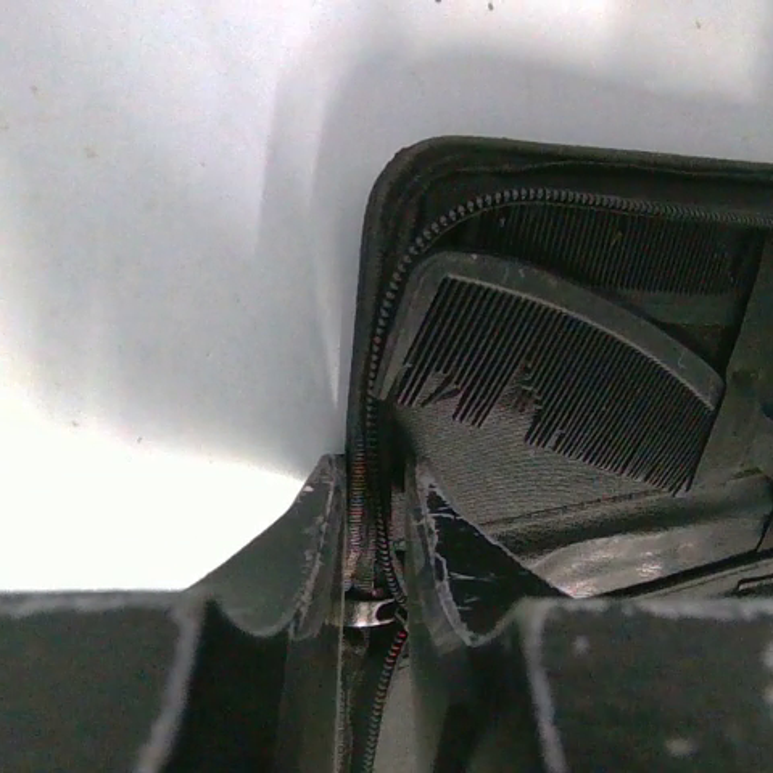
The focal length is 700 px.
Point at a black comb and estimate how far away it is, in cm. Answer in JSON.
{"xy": [509, 342], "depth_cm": 15.0}
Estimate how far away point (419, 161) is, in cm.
13.2
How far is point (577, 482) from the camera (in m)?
0.17
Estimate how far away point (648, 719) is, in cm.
3.1
